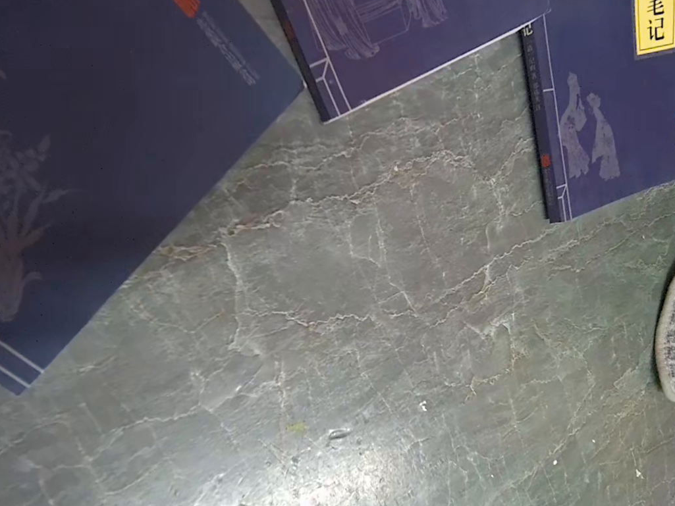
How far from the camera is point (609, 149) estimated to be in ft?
0.878

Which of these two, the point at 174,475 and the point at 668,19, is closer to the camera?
the point at 174,475

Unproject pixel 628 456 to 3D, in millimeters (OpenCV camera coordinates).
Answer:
(209, 137, 295)

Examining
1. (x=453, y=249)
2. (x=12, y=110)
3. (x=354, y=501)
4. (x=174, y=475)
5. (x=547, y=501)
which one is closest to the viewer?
(x=12, y=110)

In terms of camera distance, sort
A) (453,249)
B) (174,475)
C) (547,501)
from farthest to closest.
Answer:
1. (547,501)
2. (453,249)
3. (174,475)

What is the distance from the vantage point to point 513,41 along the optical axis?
248 mm

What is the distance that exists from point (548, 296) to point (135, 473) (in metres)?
0.228

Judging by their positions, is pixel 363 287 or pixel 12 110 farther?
pixel 363 287

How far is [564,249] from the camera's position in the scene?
0.265 meters

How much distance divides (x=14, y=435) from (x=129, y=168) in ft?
0.301

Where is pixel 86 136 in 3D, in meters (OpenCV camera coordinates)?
(-0.076, -0.032, 0.143)

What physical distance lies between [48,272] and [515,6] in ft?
0.740

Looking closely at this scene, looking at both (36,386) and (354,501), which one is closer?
(36,386)

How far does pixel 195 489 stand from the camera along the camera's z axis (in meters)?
0.172

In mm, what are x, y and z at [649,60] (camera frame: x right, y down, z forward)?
(195, -111, 275)

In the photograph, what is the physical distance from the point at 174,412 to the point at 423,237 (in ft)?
0.436

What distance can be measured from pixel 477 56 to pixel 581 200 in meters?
0.100

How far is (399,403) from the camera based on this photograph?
0.213 meters

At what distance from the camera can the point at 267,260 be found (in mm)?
187

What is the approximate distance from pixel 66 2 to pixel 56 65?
16 millimetres

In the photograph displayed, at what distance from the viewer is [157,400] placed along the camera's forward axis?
0.549ft

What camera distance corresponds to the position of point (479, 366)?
0.234 m

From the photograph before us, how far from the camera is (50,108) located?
0.140m
